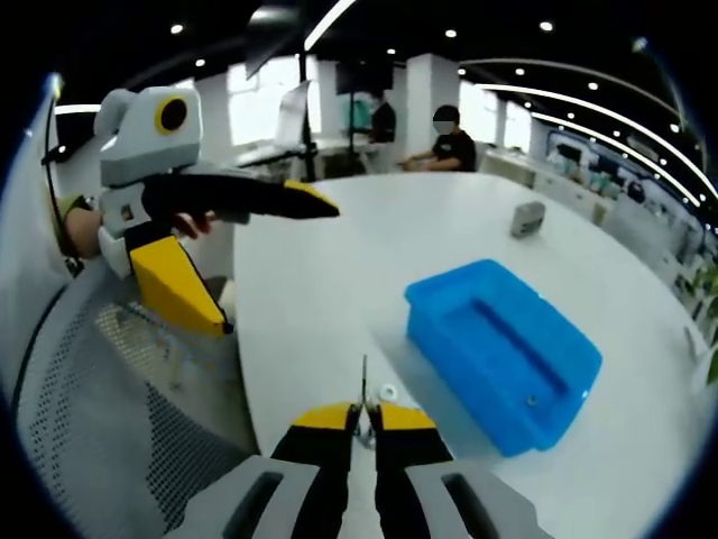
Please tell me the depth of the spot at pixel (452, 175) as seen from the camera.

It's roughly 817 millimeters from the lens.

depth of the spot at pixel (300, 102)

Looks like 584 millimeters.

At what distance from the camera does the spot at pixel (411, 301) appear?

Looks like 185 millimeters.

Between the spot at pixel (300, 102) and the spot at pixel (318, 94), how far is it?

I get 3512 millimeters.

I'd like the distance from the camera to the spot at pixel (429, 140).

Somewhere near 3133 millimeters.

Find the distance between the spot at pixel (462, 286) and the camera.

Looks like 229 millimeters.

